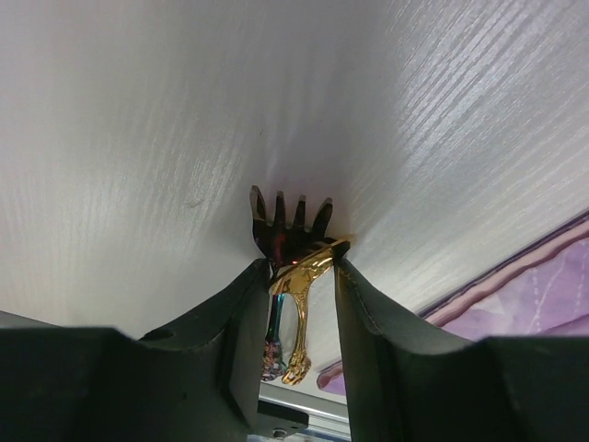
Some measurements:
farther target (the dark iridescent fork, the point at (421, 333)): dark iridescent fork
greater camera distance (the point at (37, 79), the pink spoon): No pink spoon in this image.
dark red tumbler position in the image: Not in this picture.
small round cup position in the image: Not in view.
